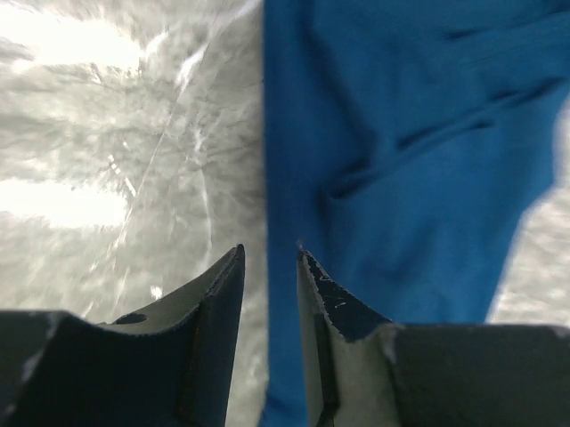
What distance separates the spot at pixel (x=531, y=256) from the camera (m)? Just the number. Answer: 0.276
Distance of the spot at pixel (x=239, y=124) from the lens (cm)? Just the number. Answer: 17.1
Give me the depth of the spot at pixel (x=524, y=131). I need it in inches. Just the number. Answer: 7.9
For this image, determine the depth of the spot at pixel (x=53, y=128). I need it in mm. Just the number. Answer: 150
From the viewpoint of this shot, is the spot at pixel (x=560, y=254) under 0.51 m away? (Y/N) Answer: Y
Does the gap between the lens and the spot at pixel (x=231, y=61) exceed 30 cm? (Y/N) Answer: N
